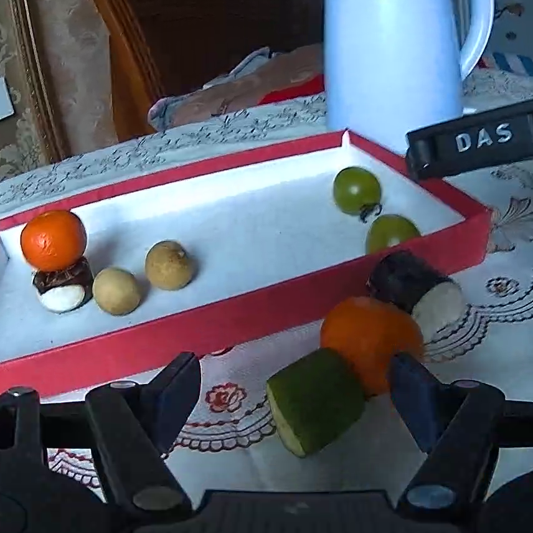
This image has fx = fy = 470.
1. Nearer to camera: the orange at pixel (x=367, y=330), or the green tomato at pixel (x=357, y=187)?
the orange
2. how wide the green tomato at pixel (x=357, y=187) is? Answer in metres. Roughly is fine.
0.03 metres
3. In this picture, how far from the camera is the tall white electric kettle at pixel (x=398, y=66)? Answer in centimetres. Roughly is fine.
42 centimetres
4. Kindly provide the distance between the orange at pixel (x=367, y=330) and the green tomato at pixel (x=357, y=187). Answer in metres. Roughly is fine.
0.16 metres
